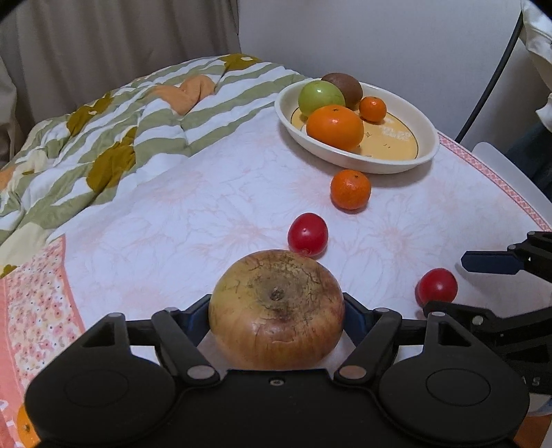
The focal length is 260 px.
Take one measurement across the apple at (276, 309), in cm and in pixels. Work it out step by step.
Actual span ≈ 6.6 cm
Edge pixels: (208, 309), (344, 309)
Apparent span = 344 - 208 = 136 px
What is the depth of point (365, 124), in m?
0.296
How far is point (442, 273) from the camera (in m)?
0.162
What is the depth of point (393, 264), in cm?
19.3
